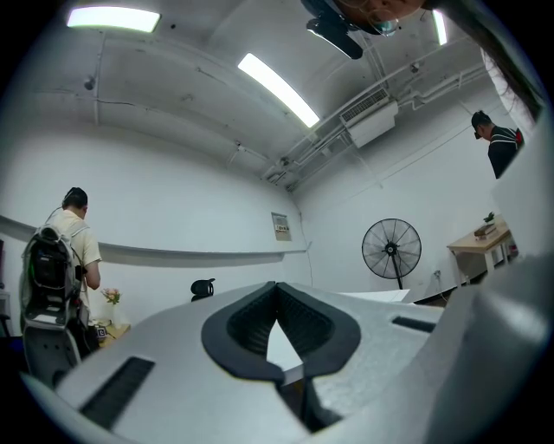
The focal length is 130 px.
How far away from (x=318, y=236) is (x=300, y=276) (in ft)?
3.005

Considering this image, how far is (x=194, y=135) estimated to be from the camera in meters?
1.556

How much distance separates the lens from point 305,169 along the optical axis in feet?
9.960

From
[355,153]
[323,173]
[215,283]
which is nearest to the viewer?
[215,283]

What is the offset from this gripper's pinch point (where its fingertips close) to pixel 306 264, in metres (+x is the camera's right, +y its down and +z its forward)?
(0.645, 0.912, 2.653)

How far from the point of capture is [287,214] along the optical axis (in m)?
2.853

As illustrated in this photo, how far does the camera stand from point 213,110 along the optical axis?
1470 mm

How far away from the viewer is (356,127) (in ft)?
5.508

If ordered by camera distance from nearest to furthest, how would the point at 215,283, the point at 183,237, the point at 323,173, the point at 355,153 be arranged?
the point at 183,237 → the point at 215,283 → the point at 355,153 → the point at 323,173

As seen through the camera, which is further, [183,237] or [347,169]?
[347,169]

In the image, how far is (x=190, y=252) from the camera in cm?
130.1

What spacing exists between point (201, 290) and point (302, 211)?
2.596 m

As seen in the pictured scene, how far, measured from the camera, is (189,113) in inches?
52.57

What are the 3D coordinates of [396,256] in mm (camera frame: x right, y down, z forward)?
(1598, 480, 1352)

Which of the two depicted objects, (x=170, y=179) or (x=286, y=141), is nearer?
(x=170, y=179)

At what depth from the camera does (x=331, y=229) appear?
2518 millimetres

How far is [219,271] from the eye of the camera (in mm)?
1512

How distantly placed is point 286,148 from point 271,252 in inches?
80.38

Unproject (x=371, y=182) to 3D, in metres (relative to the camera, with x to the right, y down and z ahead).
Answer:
(1.732, -0.695, 2.041)

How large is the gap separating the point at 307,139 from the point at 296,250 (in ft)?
7.225

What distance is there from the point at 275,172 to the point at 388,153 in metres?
2.264

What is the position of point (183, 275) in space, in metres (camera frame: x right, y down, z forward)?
(-1.037, 0.611, 1.207)

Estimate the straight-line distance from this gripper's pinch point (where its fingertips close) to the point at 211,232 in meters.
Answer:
1.630

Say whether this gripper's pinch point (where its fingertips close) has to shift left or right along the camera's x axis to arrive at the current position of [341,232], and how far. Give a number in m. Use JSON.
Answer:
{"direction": "right", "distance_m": 1.233}

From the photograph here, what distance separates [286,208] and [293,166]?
92.7 centimetres

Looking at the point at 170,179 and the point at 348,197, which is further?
the point at 348,197

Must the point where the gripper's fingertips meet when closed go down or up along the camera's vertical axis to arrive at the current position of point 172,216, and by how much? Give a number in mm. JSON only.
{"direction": "up", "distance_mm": 99}
